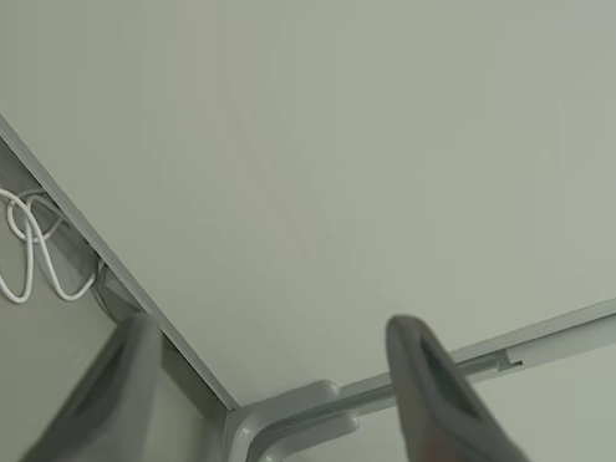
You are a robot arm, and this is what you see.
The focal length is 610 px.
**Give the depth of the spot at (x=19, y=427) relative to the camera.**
Estimated at 26 inches.

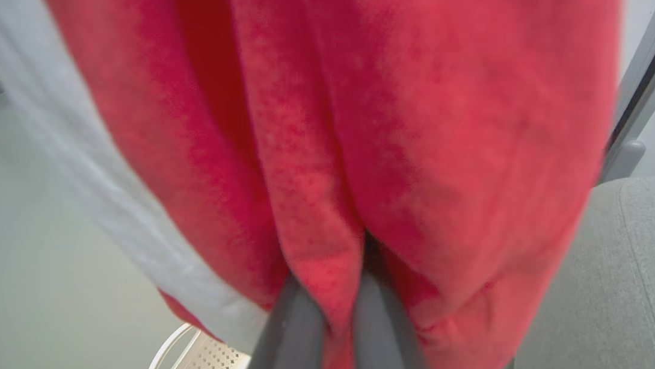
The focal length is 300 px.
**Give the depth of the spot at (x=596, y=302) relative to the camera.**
Estimated at 9 inches.

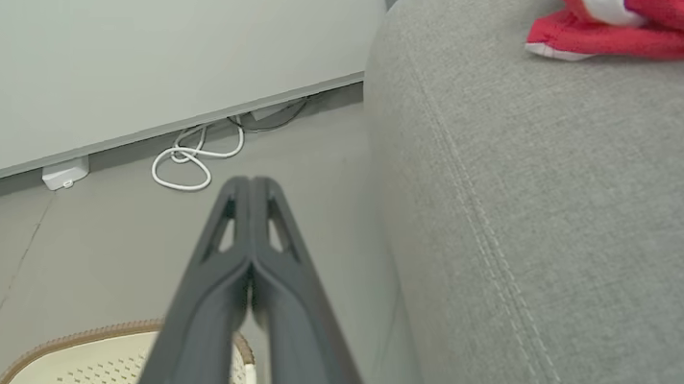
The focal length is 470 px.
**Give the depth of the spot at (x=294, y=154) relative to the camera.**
Estimated at 33 inches.

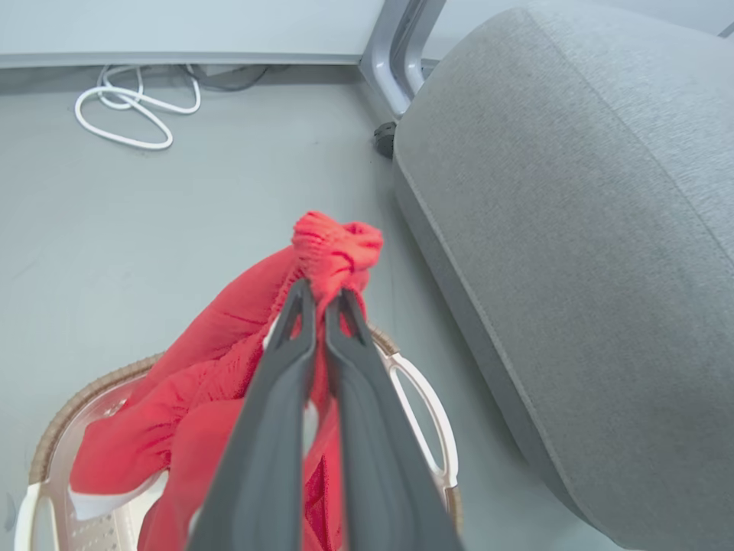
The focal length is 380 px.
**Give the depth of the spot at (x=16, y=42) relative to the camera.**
Estimated at 16 inches.

